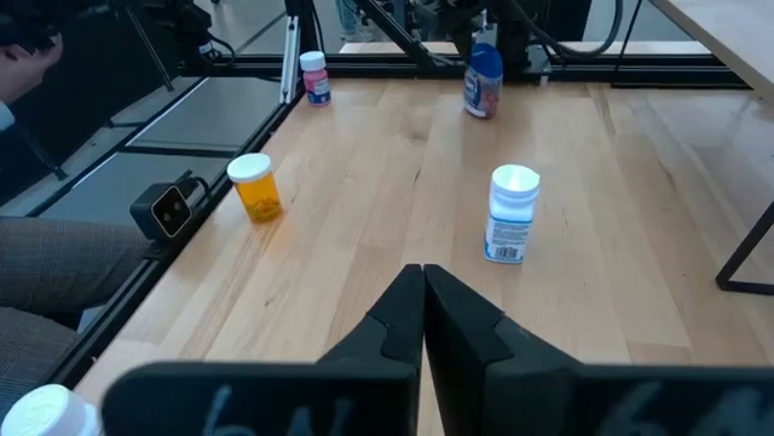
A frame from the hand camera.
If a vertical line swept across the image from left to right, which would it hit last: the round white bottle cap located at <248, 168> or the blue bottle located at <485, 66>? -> the blue bottle
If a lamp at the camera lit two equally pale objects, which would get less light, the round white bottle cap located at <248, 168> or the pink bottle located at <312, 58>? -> the pink bottle
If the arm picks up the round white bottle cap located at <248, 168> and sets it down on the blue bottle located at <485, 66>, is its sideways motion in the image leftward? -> no
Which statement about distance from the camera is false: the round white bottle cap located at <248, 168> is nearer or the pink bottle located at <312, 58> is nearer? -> the pink bottle is nearer
